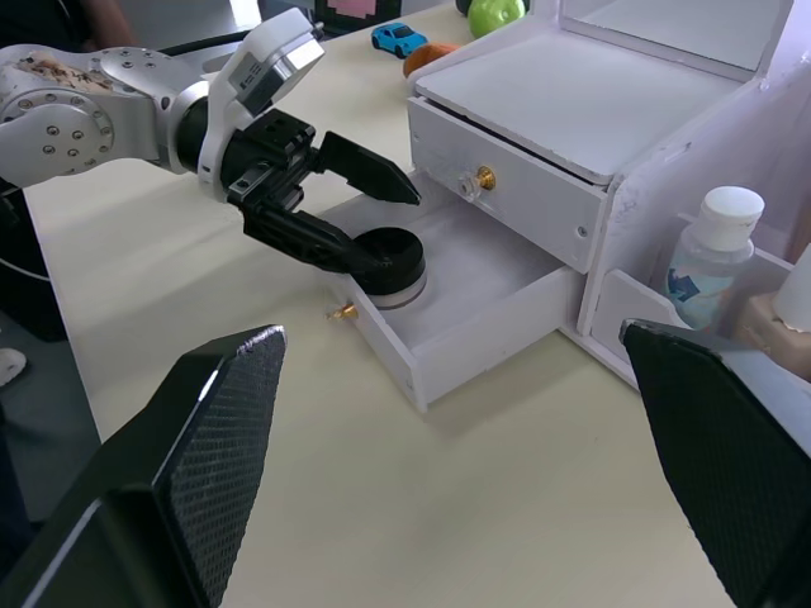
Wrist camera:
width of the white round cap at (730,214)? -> Around 2.3 centimetres.
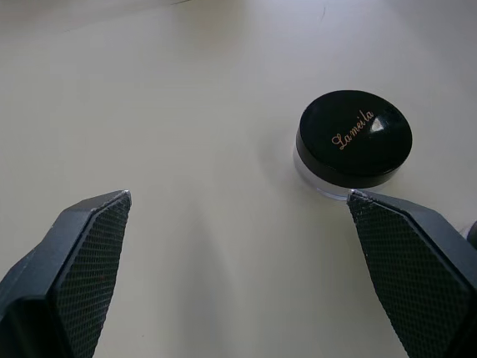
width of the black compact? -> Around 5.1 centimetres.
